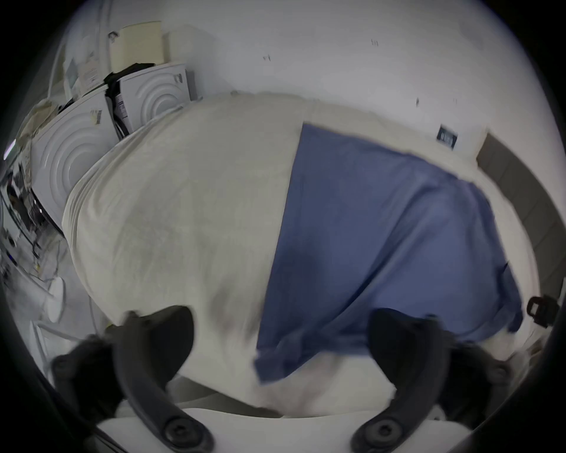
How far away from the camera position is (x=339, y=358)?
119 mm

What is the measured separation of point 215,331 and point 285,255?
10.2 cm

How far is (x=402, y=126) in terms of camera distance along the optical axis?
2.067 ft

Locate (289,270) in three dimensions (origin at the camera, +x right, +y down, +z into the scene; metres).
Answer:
(0.006, 0.043, 0.164)

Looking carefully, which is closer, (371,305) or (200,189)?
(371,305)

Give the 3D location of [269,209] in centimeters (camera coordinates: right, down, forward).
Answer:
(-1.8, -2.3, 21.1)

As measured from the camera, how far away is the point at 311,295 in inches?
5.90

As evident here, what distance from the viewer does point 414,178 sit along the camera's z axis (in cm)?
28.6

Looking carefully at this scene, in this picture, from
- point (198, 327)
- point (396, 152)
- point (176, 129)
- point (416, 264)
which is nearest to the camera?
point (198, 327)

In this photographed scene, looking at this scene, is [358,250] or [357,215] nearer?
[358,250]

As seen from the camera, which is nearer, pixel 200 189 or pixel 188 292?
pixel 188 292

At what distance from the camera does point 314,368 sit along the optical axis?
11.4 cm

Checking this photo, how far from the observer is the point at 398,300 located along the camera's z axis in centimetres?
14.6

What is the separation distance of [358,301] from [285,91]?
3.942ft

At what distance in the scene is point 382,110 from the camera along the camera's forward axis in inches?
29.97

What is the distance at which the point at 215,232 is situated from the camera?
0.612 feet

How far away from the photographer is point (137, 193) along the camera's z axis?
23.0cm

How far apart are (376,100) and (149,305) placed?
1.274 metres

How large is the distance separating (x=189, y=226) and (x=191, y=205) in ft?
0.128

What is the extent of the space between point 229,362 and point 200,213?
0.576ft

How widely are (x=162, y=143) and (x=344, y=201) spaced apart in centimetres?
48.1

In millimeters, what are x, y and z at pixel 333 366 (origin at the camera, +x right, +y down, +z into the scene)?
(46, 127, 114)

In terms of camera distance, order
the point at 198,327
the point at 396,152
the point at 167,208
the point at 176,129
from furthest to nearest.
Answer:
1. the point at 176,129
2. the point at 396,152
3. the point at 167,208
4. the point at 198,327
